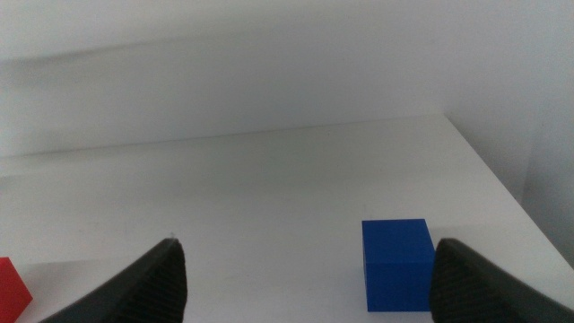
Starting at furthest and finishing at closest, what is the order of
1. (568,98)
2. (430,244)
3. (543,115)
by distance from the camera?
(543,115) → (568,98) → (430,244)

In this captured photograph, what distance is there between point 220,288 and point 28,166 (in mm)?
449

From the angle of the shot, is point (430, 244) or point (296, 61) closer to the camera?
point (430, 244)

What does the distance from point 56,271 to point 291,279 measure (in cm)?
23.2

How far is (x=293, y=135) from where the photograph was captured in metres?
0.63

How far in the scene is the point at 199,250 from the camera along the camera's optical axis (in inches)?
15.93

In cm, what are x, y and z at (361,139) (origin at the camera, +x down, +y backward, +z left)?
(-3.1, -59.6, -11.0)

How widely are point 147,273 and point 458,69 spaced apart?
62.1 cm

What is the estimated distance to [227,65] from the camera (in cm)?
61.7

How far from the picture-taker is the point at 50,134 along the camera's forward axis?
2.209 ft

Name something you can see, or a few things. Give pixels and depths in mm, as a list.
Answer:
- red cube [11, 286]: 343 mm
- blue cube [398, 264]: 288 mm

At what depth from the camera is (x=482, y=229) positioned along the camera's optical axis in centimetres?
39.7

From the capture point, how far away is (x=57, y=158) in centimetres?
64.9

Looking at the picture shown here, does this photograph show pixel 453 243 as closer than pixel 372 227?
Yes

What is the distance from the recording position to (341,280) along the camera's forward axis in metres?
0.36

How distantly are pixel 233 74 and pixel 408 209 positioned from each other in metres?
0.34

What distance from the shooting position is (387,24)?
586mm

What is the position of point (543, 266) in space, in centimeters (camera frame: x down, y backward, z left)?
(9.0, -34.9, -22.0)
